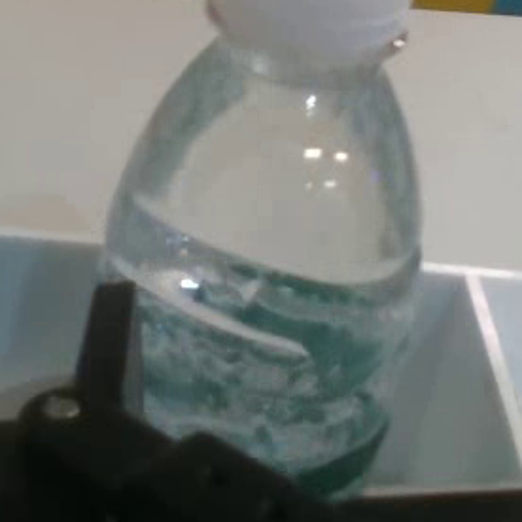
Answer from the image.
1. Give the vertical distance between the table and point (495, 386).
Approximately 80 mm.
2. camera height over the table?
Approximately 264 mm.
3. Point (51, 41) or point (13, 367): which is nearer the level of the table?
Point (51, 41).
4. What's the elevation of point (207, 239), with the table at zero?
Approximately 143 mm.
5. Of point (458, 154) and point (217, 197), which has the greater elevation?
Point (217, 197).
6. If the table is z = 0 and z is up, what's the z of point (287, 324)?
Approximately 131 mm.
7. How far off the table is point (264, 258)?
Approximately 142 mm.
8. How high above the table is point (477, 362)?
Approximately 74 mm.
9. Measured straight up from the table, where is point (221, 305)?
Approximately 133 mm.
